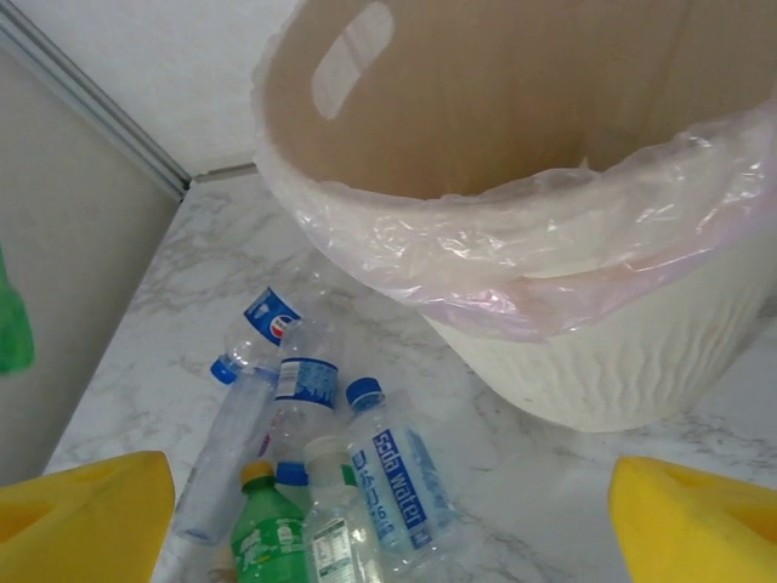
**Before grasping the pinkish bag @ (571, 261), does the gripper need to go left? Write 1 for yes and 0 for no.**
0

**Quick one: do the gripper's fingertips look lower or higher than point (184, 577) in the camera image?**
higher

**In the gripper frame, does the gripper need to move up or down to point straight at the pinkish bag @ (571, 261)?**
up

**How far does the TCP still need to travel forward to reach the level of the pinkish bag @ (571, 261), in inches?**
about 2.7 inches

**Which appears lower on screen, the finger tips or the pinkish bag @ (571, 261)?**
the finger tips

